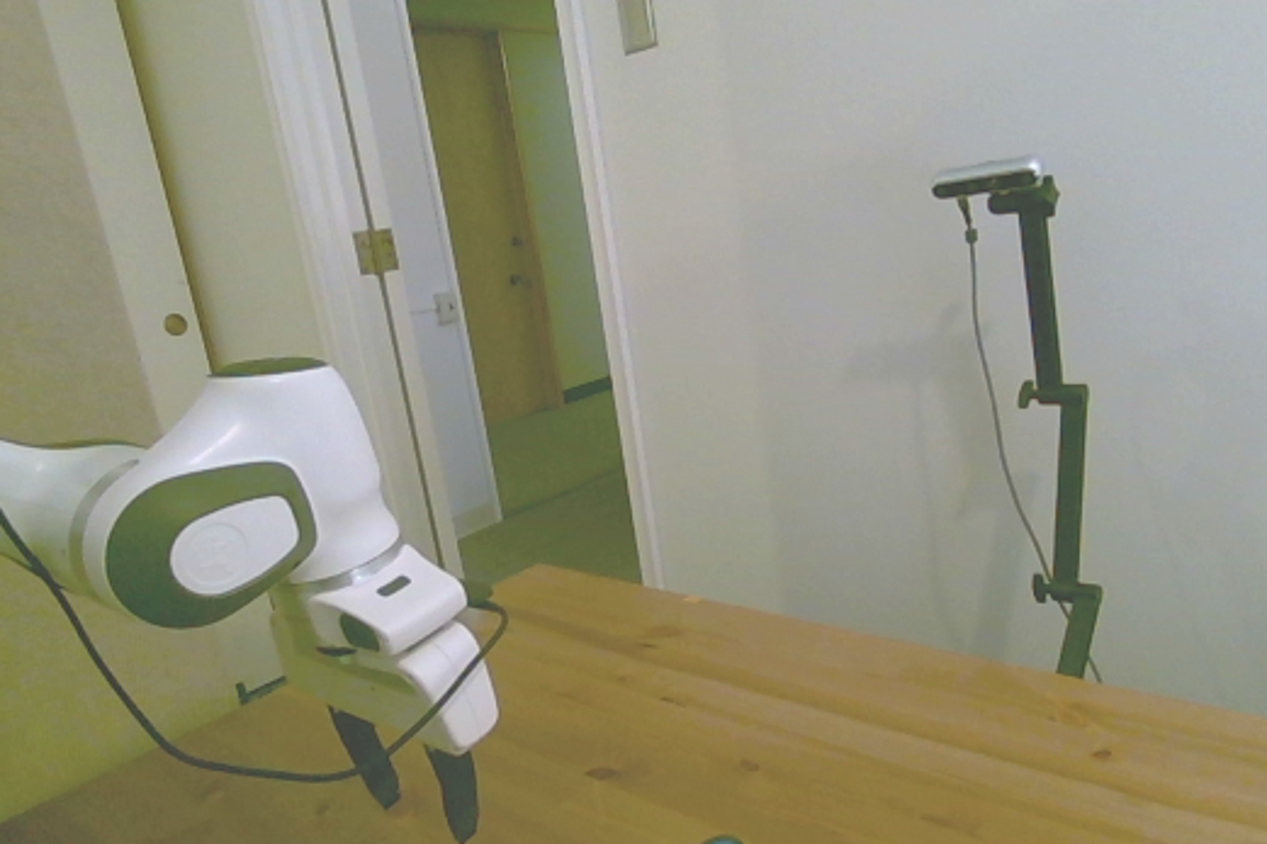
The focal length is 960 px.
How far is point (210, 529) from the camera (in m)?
0.509
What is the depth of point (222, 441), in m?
0.535
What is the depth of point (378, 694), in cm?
63.3
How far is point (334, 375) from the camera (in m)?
0.592
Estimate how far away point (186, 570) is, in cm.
50.2
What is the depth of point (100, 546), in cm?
50.1
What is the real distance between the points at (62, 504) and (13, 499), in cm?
3.2
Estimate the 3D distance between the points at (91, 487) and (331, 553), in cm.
13.3
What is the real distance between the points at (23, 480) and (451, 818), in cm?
33.9
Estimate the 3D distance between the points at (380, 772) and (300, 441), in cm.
28.8
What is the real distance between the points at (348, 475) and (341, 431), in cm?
2.7
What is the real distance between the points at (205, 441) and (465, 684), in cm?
20.9
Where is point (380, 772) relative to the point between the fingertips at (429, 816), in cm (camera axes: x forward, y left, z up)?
1.2, 4.0, 2.8
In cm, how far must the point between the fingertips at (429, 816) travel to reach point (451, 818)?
5.6
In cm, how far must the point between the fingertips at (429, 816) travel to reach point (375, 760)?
5.7
